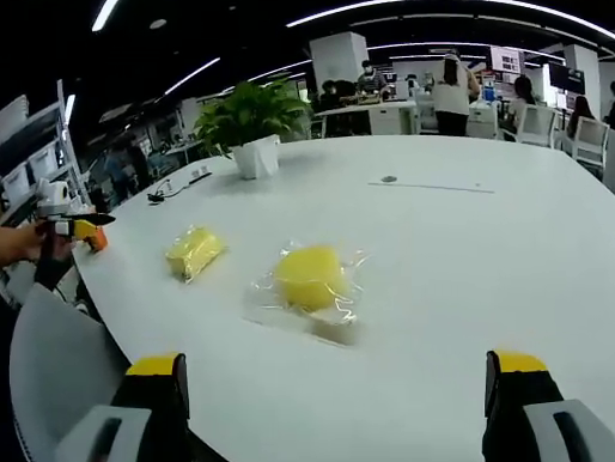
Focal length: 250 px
What's the depth to the bench at 455,274? Answer: 10.6 in.
What's the depth to the spot at 517,190? Answer: 16.1 in.
What's the depth to the spot at 145,135? Answer: 195.8 in.
What's the depth to the spot at 318,375? Answer: 8.2 in.
